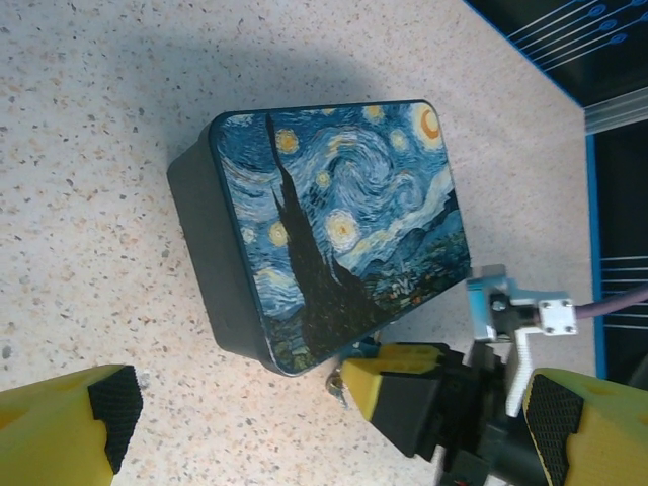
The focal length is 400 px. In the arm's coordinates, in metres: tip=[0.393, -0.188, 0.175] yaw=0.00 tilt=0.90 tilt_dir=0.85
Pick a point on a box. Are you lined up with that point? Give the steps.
Box: at (344, 224)
Spot straight below the gripper: (143, 338)
Gap right in the picture ≈ 0.078 m
Gap up in the picture ≈ 0.063 m
Picture right, in the arm's axes = (cos(yaw), sin(yaw)) = (cos(0.00), sin(0.00)) = (1.000, 0.000)
Picture up, in the arm's axes = (-sin(yaw), cos(yaw)) = (0.000, 1.000)
Move = gap right × picture right + gap up × picture up = 0.078 × (1.000, 0.000) + 0.063 × (0.000, 1.000) = (0.078, 0.063) m
New position = tip + move = (0.393, -0.188) + (0.078, 0.063) = (0.471, -0.125) m
Distance to move = √(0.078² + 0.063²) = 0.100 m
Lined up (within 0.02 m)? 0.100 ≥ 0.02, so no
